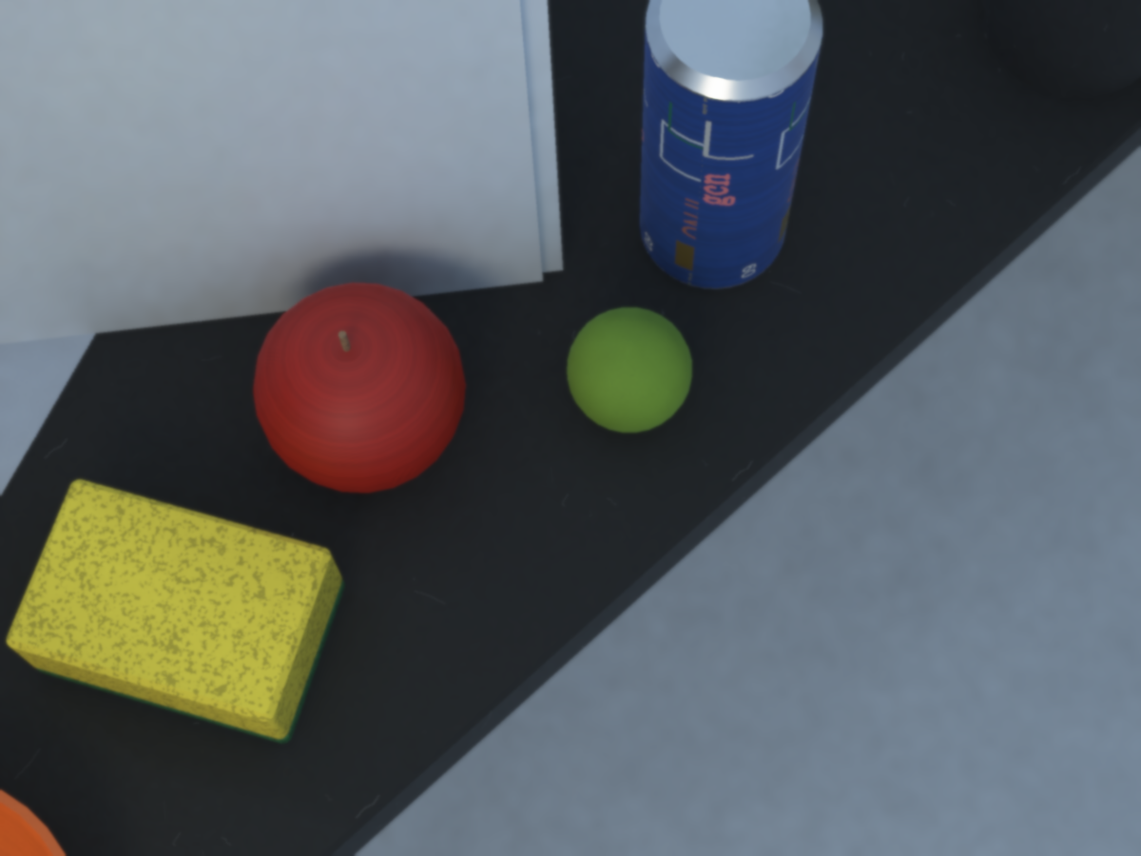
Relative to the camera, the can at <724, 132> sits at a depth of 22 inches.
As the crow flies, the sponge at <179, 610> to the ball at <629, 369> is 7 inches.
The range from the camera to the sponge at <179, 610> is 23 inches.
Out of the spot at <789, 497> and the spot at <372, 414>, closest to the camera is the spot at <372, 414>.
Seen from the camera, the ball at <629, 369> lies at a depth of 24 inches.
